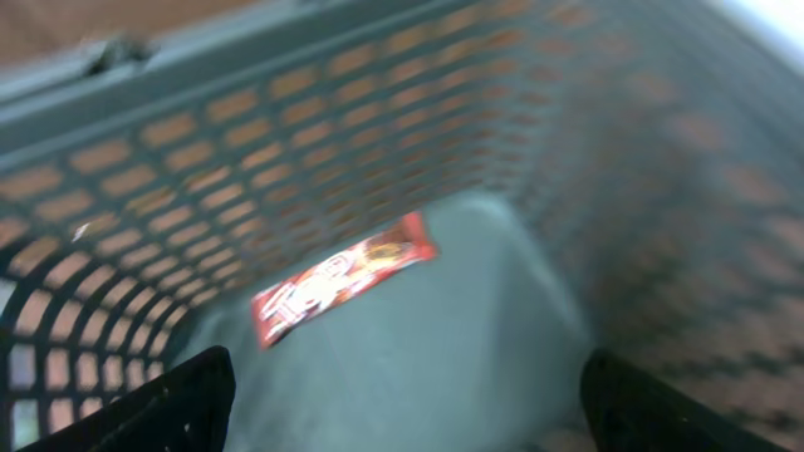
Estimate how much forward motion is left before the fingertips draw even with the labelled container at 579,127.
210 millimetres.

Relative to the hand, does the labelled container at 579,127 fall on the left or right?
Right.

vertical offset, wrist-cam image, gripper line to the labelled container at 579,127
11 millimetres up.

